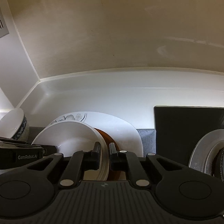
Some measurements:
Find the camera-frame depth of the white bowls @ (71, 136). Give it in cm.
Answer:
17.8 cm
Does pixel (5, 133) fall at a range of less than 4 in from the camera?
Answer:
no
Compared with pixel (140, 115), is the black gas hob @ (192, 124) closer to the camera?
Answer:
yes
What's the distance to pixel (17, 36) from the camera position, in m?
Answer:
0.261 m
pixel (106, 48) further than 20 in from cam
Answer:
no
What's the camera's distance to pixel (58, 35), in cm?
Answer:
27.1 cm
